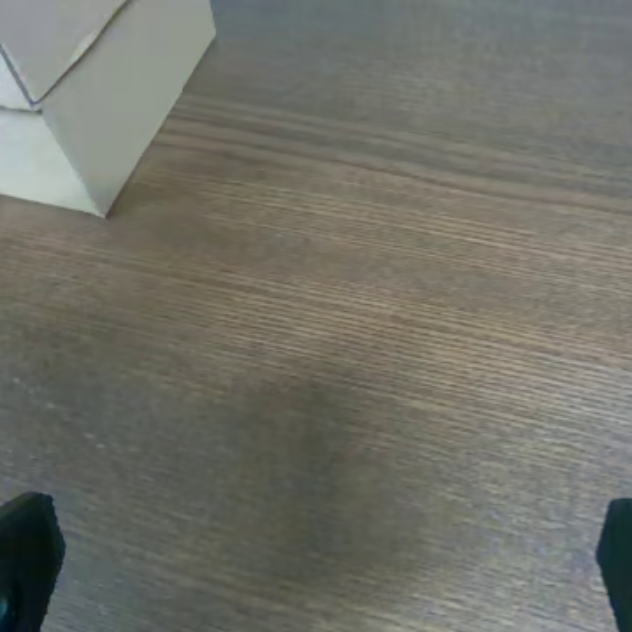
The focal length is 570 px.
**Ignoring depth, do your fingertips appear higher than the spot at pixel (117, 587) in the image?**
Yes.

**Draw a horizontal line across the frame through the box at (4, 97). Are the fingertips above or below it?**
Below.

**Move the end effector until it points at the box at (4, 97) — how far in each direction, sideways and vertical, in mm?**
114 mm to the left, then 58 mm up.

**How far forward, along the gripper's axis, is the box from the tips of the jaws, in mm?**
136 mm.

